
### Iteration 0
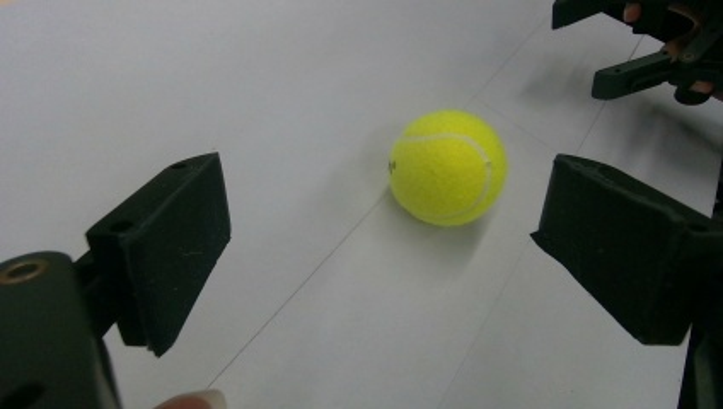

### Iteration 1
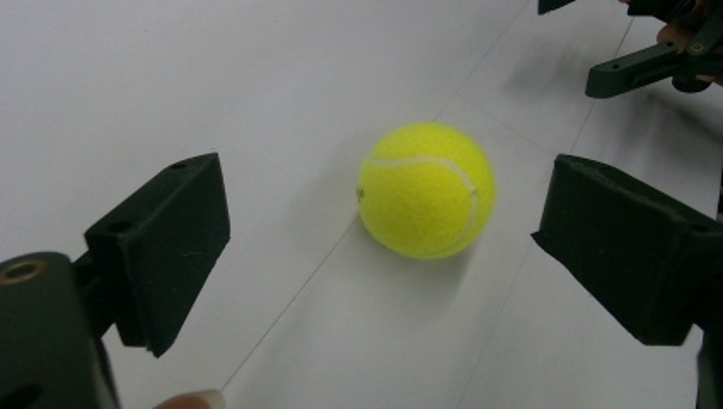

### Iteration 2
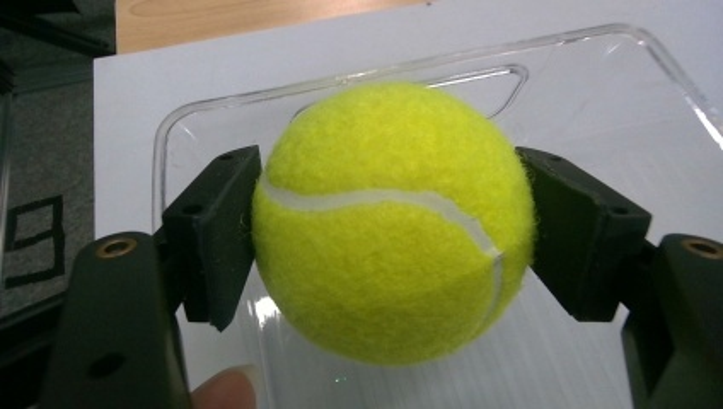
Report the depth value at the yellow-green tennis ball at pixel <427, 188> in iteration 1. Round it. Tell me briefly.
That's 6 inches.
